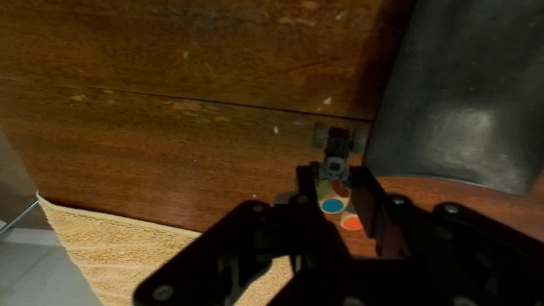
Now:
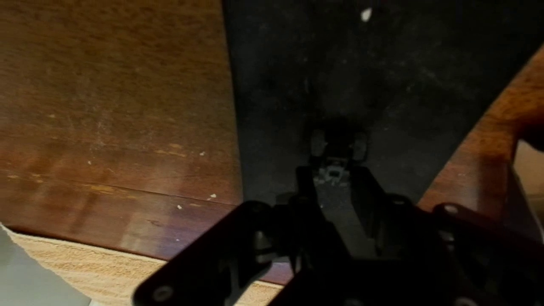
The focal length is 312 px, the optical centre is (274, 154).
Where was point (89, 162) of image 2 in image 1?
[185, 55]
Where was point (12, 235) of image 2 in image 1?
[49, 209]
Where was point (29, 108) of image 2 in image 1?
out of view
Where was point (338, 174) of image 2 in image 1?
moved
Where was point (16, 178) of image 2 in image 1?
[82, 100]
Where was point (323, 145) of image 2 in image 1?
moved
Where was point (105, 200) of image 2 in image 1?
[184, 130]
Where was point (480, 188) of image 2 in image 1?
out of view
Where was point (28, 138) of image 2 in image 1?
[120, 16]
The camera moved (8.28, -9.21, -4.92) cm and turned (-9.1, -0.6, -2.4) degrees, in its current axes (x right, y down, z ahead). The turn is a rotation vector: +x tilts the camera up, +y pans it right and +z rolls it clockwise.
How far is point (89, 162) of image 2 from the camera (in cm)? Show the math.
Same point in image 1: (185, 55)
Lens distortion: small
Without the rotation = (185, 55) rotated by (9.1, 0.6, 2.4) degrees = (188, -6)
Parallax in y = -6 - 162 = -168 px
Pixels from centre = -6 - 154 = -160 px
Depth = (focal length * move down - pixels from centre * move ahead) / parallax = (312 * (-9.21) - (-160) * (-4.92)) / (-168) = (-2873.52 - 787.2) / (-168) = -3660.72 / (-168) = 21.8 cm
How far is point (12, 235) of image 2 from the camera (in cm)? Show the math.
Same point in image 1: (49, 209)
Lens distortion: small
Without the rotation = (49, 209) rotated by (9.1, 0.6, 2.4) degrees = (56, 150)
Parallax in y = 150 - 235 = -85 px
Pixels from centre = 150 - 154 = -4 px
Depth = (focal length * move down - pixels from centre * move ahead) / parallax = (312 * (-9.21) - (-4) * (-4.92)) / (-85) = (-2873.52 - 19.68) / (-85) = -2893.2 / (-85) = 34.0 cm
